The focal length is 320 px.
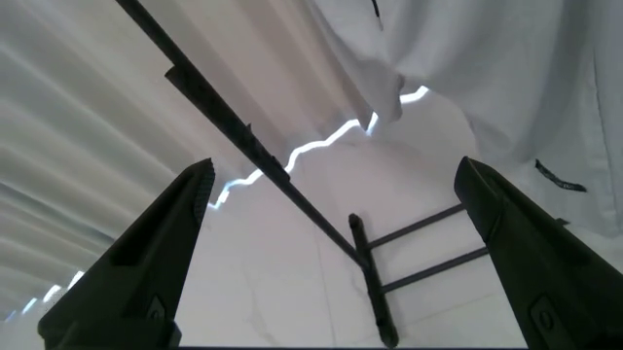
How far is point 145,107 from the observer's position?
115.2 cm

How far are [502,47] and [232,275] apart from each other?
3.601ft

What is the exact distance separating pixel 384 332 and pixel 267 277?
0.467 metres

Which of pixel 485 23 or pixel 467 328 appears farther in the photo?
pixel 467 328

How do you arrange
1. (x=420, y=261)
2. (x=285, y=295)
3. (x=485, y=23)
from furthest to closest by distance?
(x=285, y=295)
(x=420, y=261)
(x=485, y=23)

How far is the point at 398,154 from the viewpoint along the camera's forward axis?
111.2 cm

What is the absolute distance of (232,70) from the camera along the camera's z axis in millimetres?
1109

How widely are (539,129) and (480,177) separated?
376mm

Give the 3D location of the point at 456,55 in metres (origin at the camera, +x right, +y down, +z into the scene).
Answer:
(0.181, -0.152, 0.387)

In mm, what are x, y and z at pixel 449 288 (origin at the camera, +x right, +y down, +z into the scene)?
(346, 272, 779)

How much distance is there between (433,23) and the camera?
377 millimetres

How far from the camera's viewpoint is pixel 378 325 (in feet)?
2.570

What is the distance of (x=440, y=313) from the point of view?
75.7cm

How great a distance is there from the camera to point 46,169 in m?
1.236

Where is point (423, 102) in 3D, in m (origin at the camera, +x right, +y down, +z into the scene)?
(0.437, -0.291, 1.200)

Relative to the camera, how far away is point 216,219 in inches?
56.61

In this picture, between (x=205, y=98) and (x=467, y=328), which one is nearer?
(x=205, y=98)

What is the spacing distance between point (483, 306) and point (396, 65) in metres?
0.601

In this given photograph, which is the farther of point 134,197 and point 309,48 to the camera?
point 134,197

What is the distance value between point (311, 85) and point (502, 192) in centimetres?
109.4

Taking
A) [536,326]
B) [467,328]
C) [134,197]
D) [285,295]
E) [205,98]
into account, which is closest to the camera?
[536,326]

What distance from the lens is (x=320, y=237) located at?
108.5 cm

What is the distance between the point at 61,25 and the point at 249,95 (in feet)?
1.947
